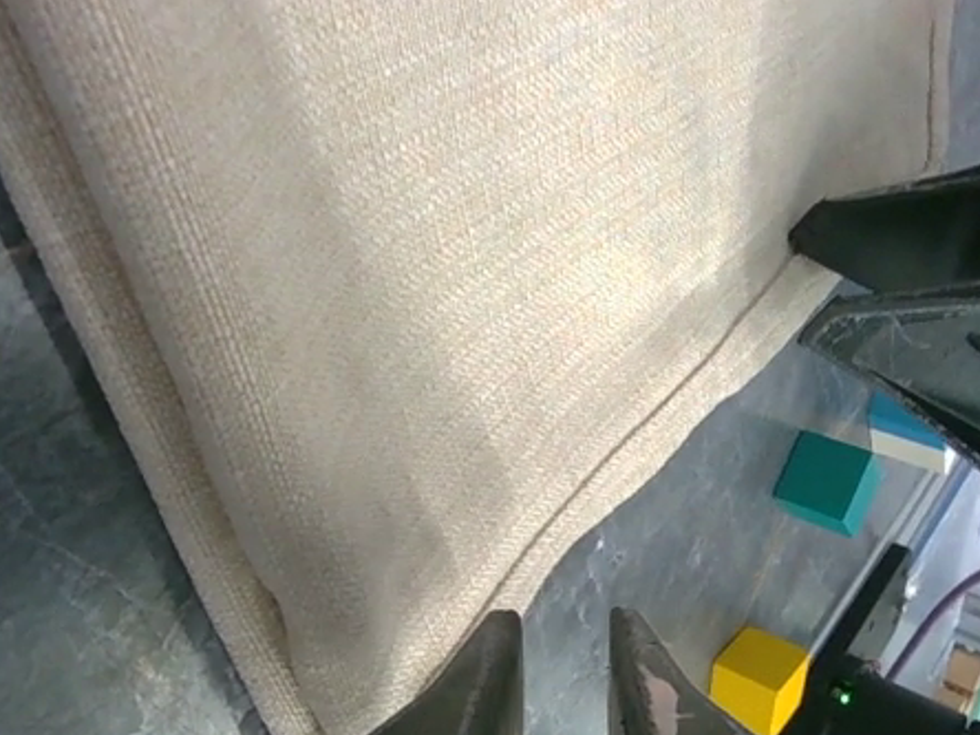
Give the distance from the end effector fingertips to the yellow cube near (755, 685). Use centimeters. 19.0 centimeters
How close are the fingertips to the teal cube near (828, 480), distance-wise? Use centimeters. 18.6 centimeters
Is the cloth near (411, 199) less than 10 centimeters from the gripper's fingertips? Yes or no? yes
